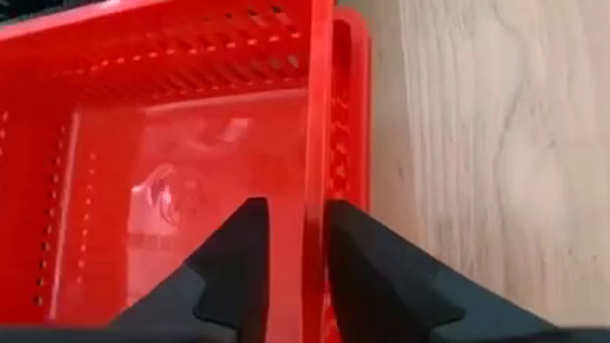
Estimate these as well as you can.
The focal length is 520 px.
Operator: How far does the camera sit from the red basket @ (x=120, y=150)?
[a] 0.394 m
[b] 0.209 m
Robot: b
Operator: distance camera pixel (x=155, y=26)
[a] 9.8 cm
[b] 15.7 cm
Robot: b
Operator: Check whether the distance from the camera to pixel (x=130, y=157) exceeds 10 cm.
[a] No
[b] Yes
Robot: b
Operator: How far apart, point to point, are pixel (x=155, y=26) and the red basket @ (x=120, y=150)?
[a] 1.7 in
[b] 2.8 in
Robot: b
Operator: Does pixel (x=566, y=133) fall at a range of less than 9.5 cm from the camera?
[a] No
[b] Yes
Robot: a
